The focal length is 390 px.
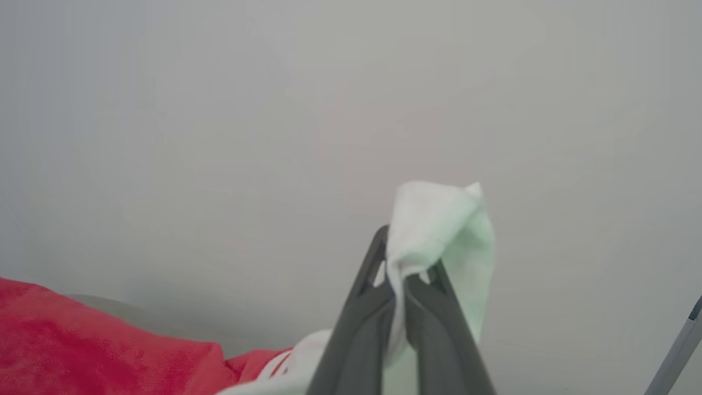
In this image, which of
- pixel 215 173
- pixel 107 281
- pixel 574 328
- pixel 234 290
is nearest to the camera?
pixel 574 328

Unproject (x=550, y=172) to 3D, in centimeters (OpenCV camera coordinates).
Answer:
(23.4, -2.8, 42.9)

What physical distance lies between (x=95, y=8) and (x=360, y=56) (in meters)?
0.40

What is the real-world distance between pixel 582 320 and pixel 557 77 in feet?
1.11

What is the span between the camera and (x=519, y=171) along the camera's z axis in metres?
0.44

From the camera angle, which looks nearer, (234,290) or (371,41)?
(371,41)

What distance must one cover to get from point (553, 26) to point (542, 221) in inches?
9.08

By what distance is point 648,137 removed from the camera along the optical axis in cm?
37.2

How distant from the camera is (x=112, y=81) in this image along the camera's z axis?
1.984 ft

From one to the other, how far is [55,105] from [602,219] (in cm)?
84.0

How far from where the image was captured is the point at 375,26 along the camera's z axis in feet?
1.40

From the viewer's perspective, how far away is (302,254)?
629 mm

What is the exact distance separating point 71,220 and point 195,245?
0.29m

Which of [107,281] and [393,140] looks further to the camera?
[107,281]

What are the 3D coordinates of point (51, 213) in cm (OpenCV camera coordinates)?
(-58.9, 3.1, 82.3)

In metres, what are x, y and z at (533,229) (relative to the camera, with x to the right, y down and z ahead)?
(0.231, 0.041, 0.473)

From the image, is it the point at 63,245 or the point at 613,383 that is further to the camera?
the point at 63,245

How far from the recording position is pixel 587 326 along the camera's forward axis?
51.2cm

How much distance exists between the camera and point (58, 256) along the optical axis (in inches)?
34.83

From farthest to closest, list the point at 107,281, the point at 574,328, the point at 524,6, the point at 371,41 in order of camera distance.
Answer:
the point at 107,281, the point at 574,328, the point at 371,41, the point at 524,6

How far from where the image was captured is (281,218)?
2.002 ft

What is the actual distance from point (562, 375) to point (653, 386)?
0.14m

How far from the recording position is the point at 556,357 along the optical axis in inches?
21.84
